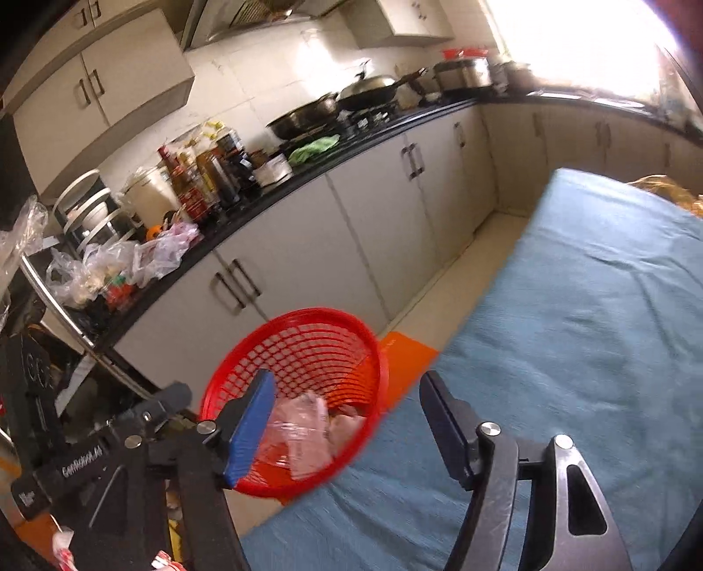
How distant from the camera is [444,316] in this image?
1.13 metres

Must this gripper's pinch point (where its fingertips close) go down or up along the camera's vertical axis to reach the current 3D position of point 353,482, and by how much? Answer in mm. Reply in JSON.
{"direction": "down", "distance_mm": 84}

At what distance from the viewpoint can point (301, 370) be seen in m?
0.35

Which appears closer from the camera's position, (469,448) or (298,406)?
(469,448)

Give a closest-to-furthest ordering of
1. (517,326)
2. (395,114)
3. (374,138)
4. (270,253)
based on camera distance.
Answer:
(517,326) < (270,253) < (374,138) < (395,114)

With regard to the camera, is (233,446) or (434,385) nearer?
(233,446)

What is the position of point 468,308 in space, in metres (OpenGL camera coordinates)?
(0.540, -0.022, -1.106)

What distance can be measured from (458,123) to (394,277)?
2.784 feet

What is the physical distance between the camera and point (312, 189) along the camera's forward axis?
2.375 ft

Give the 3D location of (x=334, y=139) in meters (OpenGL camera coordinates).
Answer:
(-0.041, 0.565, -0.807)

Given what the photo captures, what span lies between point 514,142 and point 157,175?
1.69 m

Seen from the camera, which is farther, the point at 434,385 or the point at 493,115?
the point at 493,115

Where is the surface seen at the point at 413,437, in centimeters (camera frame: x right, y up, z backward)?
(4.6, -9.0, -16.2)

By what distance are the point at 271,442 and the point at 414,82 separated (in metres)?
1.86

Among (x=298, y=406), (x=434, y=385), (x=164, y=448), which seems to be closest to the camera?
(x=164, y=448)

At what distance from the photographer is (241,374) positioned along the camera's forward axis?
30.6 centimetres

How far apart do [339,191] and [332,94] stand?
401mm

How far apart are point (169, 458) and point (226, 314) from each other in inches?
27.04

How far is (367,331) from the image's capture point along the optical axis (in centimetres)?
24.6

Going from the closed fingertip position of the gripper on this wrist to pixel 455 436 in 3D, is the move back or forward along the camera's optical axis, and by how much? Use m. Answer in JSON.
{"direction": "back", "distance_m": 0.054}

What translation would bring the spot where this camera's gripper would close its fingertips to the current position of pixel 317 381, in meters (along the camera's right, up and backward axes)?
(-0.041, -0.072, -0.235)

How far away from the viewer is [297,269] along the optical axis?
31.03 inches

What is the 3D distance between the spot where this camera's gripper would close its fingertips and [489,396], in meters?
0.11

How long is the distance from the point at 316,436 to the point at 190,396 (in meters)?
0.20

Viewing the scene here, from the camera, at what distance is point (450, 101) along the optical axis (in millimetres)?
1052

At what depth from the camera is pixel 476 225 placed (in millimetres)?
1384

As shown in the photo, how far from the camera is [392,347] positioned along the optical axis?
45.5cm
